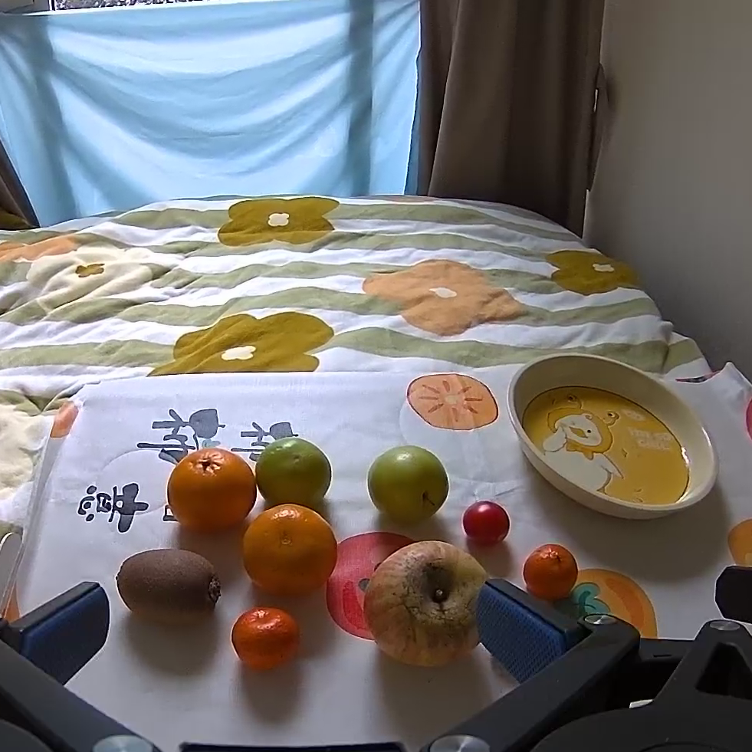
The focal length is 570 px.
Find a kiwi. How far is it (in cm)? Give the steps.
Pixel: (168, 585)
Opposite edges: (116, 586), (221, 586)
Span in pixels = 221 - 116 = 105 px
Actual span ≈ 6.4 cm
Distance = focal length · actual span / span in pixels = 570 · 6.4 / 105 = 34.7 cm
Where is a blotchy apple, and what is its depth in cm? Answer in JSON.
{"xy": [422, 604], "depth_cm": 28.2}
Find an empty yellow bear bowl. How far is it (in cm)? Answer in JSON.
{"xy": [678, 454], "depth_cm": 42.1}
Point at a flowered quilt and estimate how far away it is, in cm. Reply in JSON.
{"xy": [225, 293], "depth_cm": 101.9}
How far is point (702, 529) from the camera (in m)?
0.371
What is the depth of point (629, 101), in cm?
105.4
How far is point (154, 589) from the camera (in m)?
0.321
